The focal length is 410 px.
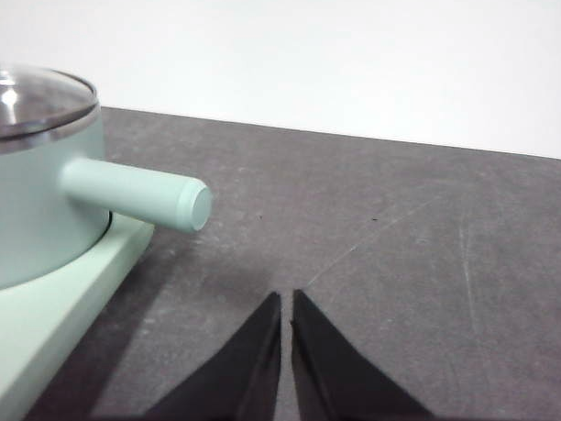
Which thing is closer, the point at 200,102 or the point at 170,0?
the point at 170,0

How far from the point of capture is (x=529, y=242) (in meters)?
0.445

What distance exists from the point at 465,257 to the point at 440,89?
0.365 m

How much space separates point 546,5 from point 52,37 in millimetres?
783

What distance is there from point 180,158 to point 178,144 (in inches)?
2.09

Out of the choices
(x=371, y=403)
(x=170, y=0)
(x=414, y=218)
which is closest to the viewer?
(x=371, y=403)

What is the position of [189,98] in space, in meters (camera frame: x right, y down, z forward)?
(-0.160, -0.196, 0.726)

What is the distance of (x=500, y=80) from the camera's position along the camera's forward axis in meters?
0.653

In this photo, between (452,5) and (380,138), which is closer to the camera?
(452,5)

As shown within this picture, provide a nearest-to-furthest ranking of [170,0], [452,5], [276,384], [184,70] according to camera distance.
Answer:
[276,384] < [452,5] < [170,0] < [184,70]

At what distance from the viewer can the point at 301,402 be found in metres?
0.108

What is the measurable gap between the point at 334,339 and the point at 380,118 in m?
0.660

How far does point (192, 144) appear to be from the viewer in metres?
0.619

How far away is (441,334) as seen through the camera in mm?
314

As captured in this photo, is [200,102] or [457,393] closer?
[457,393]

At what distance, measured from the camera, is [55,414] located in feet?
0.772

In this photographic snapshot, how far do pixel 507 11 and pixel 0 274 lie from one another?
0.701m

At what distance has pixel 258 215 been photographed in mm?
451

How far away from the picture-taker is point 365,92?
0.686 meters

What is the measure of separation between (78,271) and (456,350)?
26.3 cm

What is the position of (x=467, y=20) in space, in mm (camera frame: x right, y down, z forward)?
(282, -286, 620)

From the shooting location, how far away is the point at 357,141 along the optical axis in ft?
2.279

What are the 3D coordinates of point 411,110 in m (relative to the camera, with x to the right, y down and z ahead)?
(0.219, -0.168, 0.692)
